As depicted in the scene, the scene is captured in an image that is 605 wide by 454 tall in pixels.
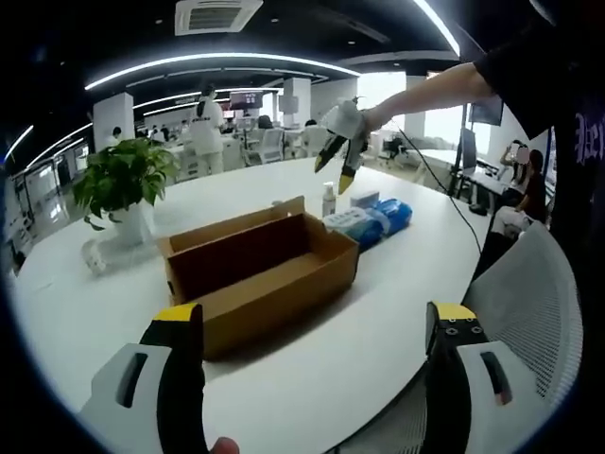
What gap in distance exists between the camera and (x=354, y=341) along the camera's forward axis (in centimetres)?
24.9

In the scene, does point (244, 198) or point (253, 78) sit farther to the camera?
point (253, 78)

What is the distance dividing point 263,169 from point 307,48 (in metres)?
4.627

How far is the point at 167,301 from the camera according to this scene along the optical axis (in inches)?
11.20

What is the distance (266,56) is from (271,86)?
8.972 feet

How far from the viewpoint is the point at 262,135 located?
117.21 inches

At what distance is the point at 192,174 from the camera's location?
2683 mm

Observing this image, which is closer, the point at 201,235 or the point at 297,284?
the point at 297,284

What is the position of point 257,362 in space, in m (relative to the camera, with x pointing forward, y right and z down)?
(0.215, -0.073, 0.196)

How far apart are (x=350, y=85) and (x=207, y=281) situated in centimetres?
677.5

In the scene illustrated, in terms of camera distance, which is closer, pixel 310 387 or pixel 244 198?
pixel 310 387

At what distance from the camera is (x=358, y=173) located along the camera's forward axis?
3.379 ft

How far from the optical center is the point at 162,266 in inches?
14.32

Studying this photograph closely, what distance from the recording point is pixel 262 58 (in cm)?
381.4

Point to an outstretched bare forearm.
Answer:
(430,90)

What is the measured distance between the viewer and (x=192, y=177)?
269.6 centimetres

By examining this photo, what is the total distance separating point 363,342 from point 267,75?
7.067 meters

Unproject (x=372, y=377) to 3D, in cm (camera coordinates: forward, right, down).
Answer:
(19.4, 8.2, 21.0)
